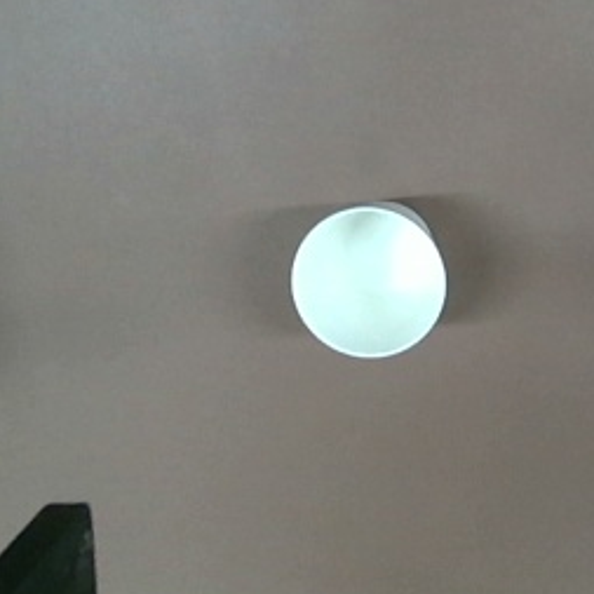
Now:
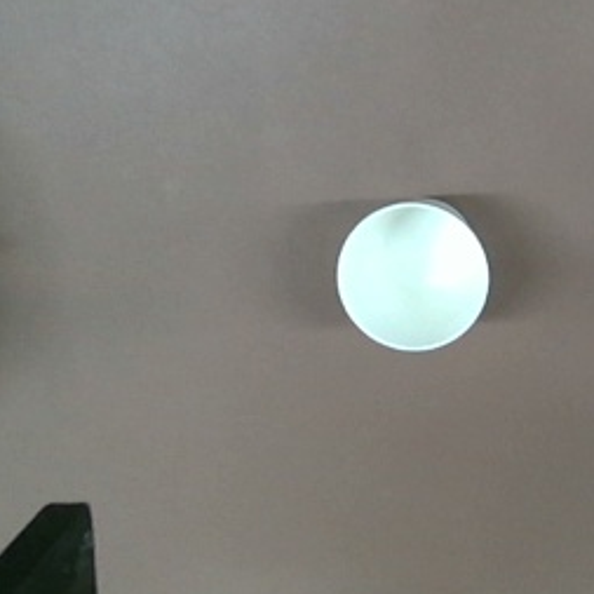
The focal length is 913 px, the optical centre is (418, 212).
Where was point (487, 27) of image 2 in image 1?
[439, 25]
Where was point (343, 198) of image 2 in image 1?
[300, 204]
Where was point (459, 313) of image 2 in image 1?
[417, 317]
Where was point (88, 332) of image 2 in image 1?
[45, 349]
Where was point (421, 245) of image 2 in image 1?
[380, 249]
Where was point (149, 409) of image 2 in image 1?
[111, 425]
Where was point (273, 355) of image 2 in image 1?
[235, 366]
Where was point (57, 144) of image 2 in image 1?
[6, 158]
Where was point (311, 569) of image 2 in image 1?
[282, 581]
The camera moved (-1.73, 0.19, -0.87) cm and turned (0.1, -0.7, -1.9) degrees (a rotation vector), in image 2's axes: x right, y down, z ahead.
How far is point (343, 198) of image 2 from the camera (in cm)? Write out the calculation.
In image 1: (300, 204)
Lens distortion: small
With the camera's turn undone = (300, 204) rotated by (-0.1, 0.7, 1.9) degrees = (312, 202)
Shift in x = 312 − 343 = -31 px
Pixels from centre = 312 − 418 = -106 px
Depth = (focal length × move right − pixels from centre × move ahead) ÷ shift = (913 × (-1.73) − (-106) × (-0.87)) ÷ (-31) = (-1579.49 − 92.22) ÷ (-31) = -1671.71 ÷ (-31) = 53.9 cm
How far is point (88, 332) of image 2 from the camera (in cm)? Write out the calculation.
In image 1: (45, 349)
Lens distortion: small
With the camera's turn undone = (45, 349) rotated by (-0.1, 0.7, 1.9) degrees = (54, 338)
Shift in x = 54 − 88 = -34 px
Pixels from centre = 54 − 418 = -364 px
Depth = (focal length × move right − pixels from centre × move ahead) ÷ shift = (913 × (-1.73) − (-364) × (-0.87)) ÷ (-34) = (-1579.49 − 316.68) ÷ (-34) = -1896.17 ÷ (-34) = 55.8 cm
